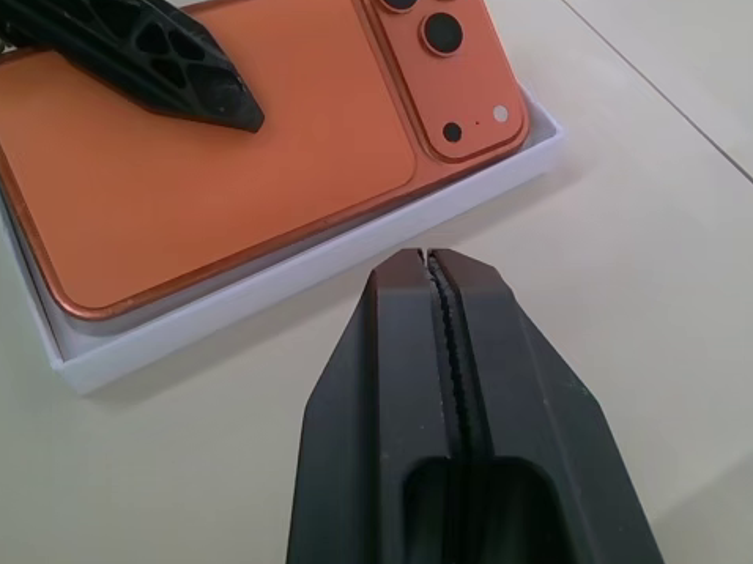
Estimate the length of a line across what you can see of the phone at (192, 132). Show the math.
Physical size ≈ 15.9 cm
Edge pixels: (9, 206), (488, 15)
Size in pixels = √((488 − 9)² + (206 − 15)²) = 516 px
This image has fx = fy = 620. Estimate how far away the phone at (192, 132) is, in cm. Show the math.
Distance = focal length × physical size / size in pixels = 620 × 15.9 / 516 = 19.1 cm
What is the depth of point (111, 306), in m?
0.16
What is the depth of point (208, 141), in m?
0.17
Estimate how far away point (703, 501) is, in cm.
17.5
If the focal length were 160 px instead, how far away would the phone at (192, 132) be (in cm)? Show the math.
Distance = focal length × physical size / size in pixels = 160 × 15.9 / 516 = 4.9 cm
